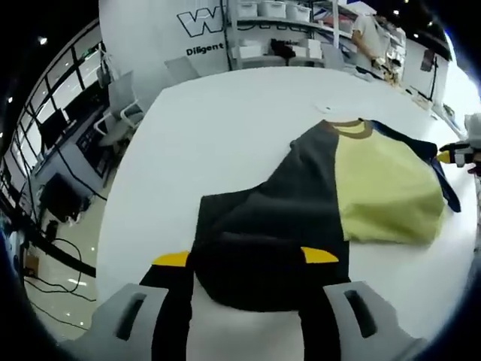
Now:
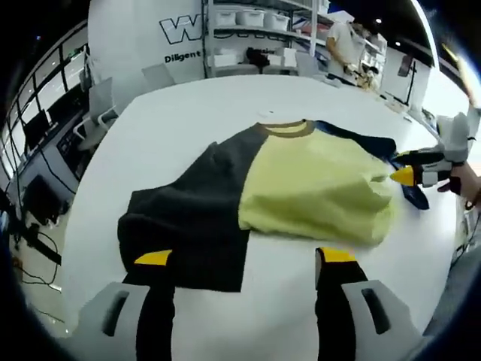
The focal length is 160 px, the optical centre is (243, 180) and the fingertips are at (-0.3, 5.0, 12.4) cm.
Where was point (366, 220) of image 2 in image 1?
[433, 223]
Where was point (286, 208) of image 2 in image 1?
[384, 216]
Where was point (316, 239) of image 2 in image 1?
[397, 243]
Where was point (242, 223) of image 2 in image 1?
[346, 234]
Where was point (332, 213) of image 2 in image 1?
[414, 218]
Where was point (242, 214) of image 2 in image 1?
[344, 224]
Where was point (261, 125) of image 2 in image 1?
[328, 123]
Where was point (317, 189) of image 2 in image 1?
[406, 195]
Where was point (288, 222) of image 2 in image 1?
[384, 230]
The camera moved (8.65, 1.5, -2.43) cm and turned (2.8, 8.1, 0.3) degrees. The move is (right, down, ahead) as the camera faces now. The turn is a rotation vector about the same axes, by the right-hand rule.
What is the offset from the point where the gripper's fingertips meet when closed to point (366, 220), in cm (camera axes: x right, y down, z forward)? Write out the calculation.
Match in image 1: (433, 223)
Lens distortion: too large to triangulate
Estimated depth ≈ 13.3 cm
Right of the camera ≈ 13.5 cm
Down from the camera ≈ 4.4 cm
From the fingertips = (right, down, depth) − fingertips = (13.5, 4.4, 13.3) − (-0.3, 5.0, 12.4) = (13.8, -0.6, 0.9) cm
Between the fingers? no
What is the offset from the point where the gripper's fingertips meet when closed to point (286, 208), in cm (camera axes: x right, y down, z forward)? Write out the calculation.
Match in image 1: (384, 216)
Lens distortion: too large to triangulate
Estimated depth ≈ 15.9 cm
Right of the camera ≈ 4.4 cm
Down from the camera ≈ 2.9 cm
From the fingertips = (right, down, depth) − fingertips = (4.4, 2.9, 15.9) − (-0.3, 5.0, 12.4) = (4.7, -2.1, 3.5) cm
Between the fingers? no
